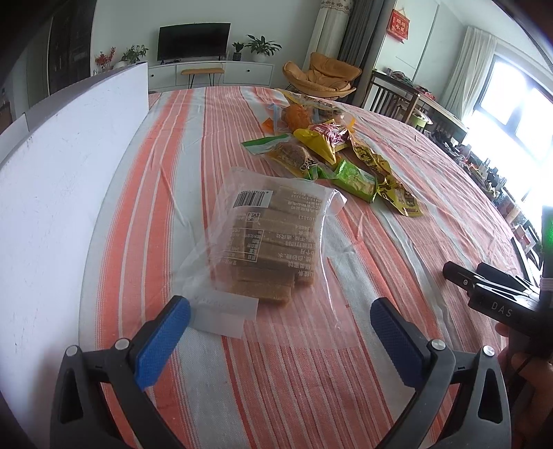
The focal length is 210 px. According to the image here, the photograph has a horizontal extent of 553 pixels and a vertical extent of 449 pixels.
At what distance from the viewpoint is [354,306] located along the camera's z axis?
134 mm

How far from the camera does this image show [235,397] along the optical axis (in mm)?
86

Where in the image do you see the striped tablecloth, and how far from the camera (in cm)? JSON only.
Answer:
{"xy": [311, 380], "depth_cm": 9.9}

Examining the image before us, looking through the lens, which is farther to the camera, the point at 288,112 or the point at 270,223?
the point at 288,112

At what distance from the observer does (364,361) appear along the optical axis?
110 mm

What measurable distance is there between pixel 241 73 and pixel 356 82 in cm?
138.9

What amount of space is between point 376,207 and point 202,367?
0.214 m

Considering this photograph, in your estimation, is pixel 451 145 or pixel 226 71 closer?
pixel 451 145

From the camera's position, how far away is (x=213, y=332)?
107 millimetres

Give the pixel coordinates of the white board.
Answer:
(69,193)

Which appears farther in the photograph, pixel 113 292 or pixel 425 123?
pixel 425 123

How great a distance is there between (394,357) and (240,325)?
8.4 cm

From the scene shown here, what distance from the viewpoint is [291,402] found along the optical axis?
89mm

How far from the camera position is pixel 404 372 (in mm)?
63

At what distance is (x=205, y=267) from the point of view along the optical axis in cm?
13.2

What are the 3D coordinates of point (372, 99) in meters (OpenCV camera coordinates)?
(1.062, -1.574, 1.888)

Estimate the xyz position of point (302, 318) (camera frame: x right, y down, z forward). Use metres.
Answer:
(0.014, 0.049, 0.123)

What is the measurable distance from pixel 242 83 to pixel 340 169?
2671 millimetres

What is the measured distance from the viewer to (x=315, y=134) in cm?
22.4
